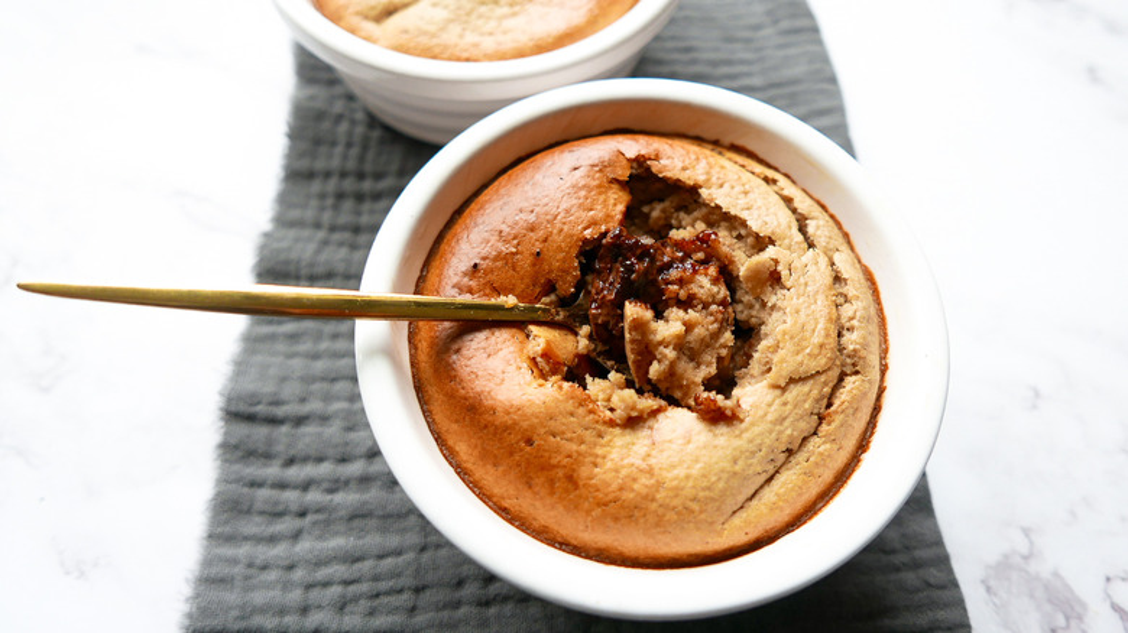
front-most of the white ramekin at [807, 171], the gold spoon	The gold spoon
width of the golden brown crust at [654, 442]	83 mm
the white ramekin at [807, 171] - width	107 mm
